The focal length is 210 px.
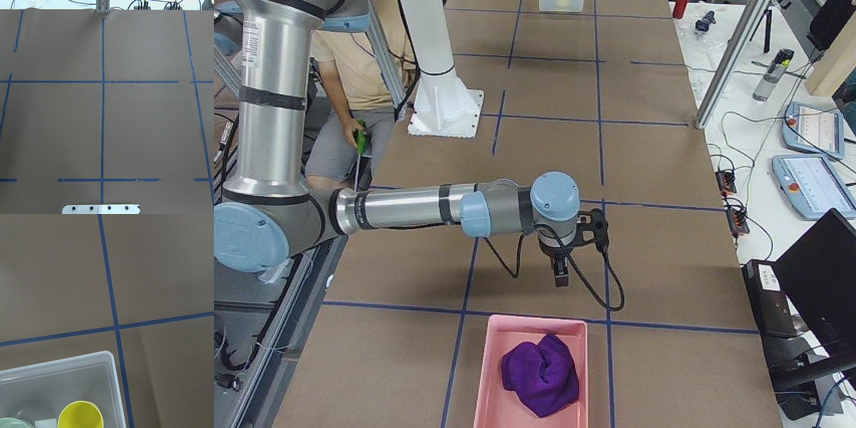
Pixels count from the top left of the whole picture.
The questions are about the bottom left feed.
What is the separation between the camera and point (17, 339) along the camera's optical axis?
481 millimetres

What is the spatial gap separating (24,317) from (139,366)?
0.931ft

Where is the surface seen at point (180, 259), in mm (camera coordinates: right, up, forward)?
(177, 147, 518)

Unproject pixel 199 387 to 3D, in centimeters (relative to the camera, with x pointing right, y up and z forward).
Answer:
(19.2, -13.8, 44.5)

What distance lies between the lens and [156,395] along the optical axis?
1.457 feet

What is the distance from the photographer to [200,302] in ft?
1.609

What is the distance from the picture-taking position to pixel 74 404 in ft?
1.248

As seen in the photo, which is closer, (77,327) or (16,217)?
(77,327)

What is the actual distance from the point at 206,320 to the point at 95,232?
340mm

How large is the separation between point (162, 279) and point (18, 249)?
1.195ft

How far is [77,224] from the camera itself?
551 millimetres

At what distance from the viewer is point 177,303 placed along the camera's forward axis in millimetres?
491

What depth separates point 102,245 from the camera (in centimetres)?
53.5

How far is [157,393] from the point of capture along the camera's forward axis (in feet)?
1.459

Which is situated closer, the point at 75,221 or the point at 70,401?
the point at 70,401

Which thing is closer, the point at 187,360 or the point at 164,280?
the point at 187,360

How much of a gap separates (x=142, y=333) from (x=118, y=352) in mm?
68
